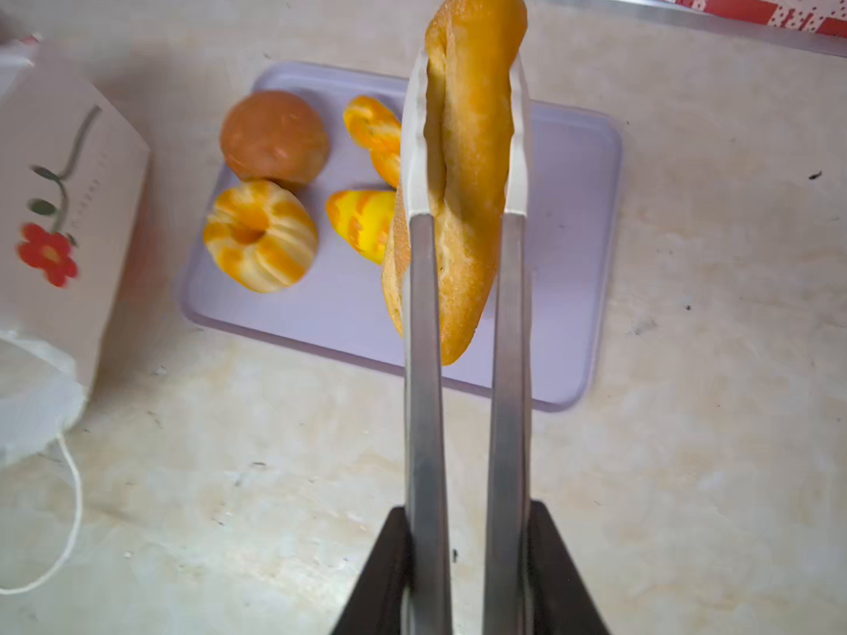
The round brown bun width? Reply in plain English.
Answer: The width across the round brown bun works out to 9.3 cm.
